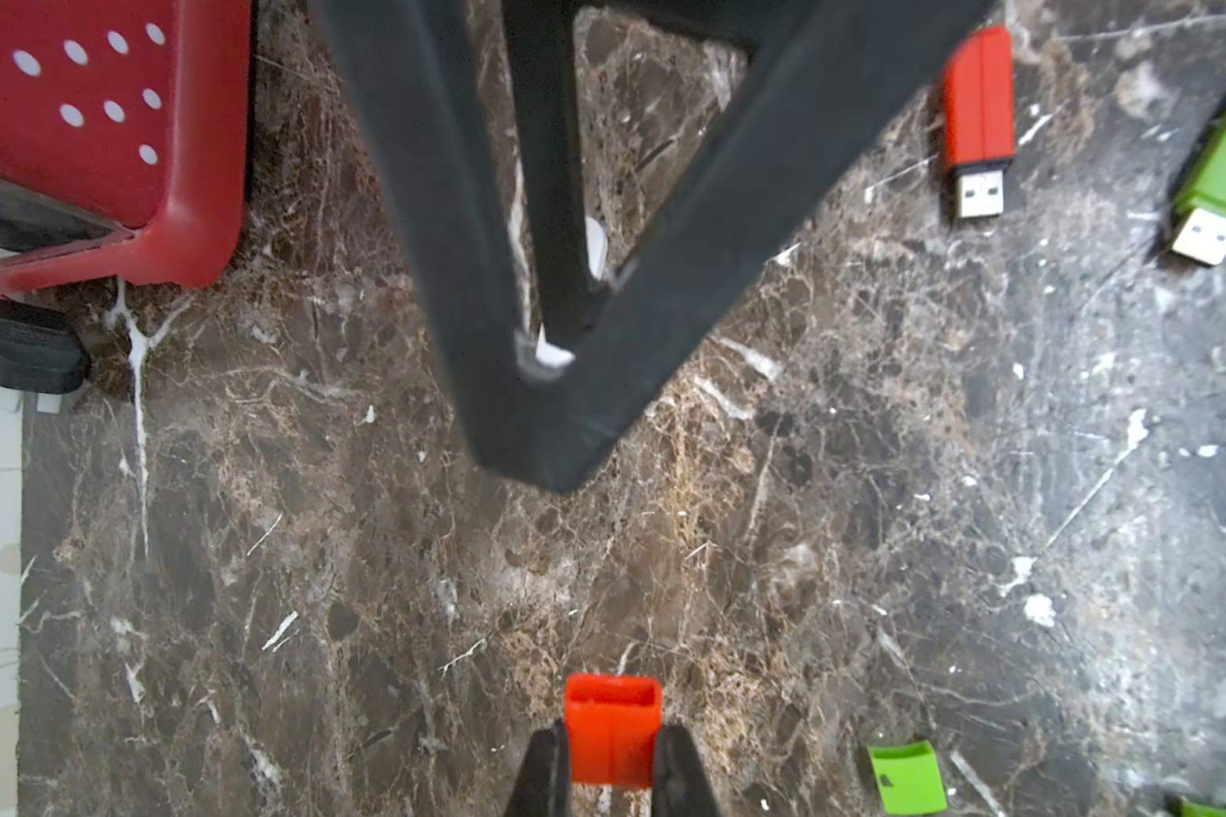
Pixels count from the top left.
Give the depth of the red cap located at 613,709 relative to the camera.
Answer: 3.5 in.
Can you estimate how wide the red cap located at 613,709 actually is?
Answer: 0.6 in.
